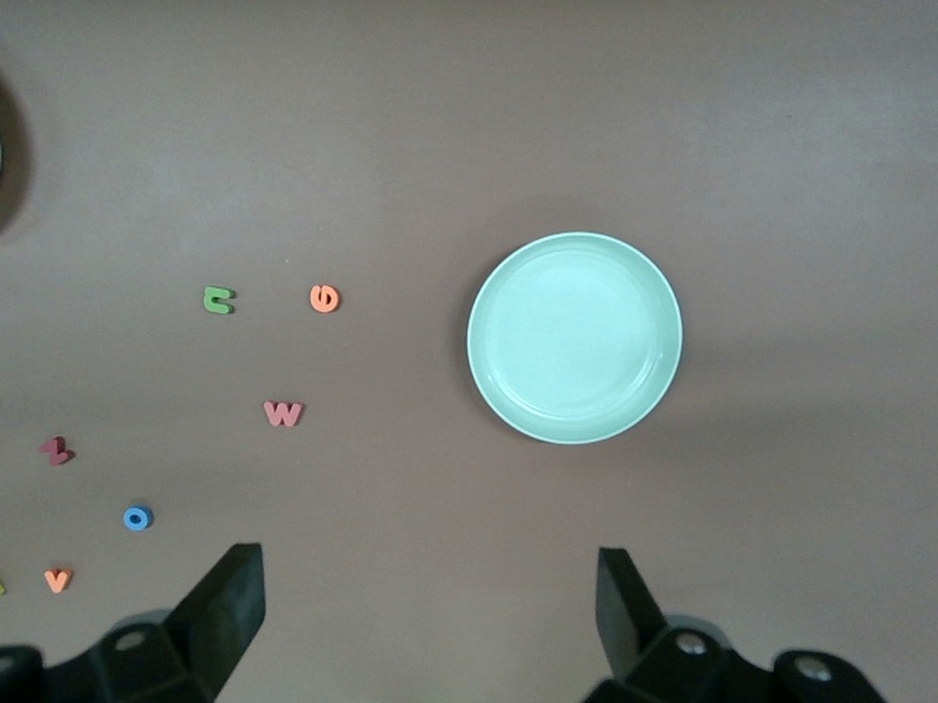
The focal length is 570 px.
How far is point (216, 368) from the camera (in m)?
0.552
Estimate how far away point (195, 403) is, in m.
0.558
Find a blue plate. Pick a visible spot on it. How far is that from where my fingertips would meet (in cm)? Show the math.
Where the fingertips would meet: pixel (435, 560), depth ≈ 16.4 cm
Blue plate: pixel (575, 321), depth ≈ 53.8 cm
Forward = object depth − fingertip depth = 53.8 − 16.4 = 37.4 cm
Right of the fingertips ≈ 10.8 cm
Down from the fingertips ≈ -9.0 cm
Total distance = √(forward² + right² + down²) = √(37.4² + 10.8² + (-9.0)²) = 40.0 cm
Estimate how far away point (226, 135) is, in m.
0.512
